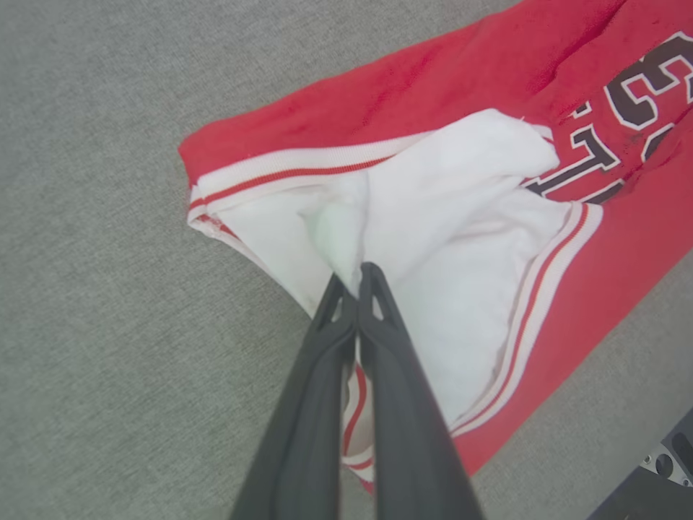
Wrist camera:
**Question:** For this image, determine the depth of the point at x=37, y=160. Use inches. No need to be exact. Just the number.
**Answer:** 7

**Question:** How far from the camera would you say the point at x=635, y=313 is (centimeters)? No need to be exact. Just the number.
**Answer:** 19

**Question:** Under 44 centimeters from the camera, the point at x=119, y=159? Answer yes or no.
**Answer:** Yes

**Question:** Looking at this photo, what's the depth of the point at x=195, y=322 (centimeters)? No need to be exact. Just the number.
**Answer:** 17

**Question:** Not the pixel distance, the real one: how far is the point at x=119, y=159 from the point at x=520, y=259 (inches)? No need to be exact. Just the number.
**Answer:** 8

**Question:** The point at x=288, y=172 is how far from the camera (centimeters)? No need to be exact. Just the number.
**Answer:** 17

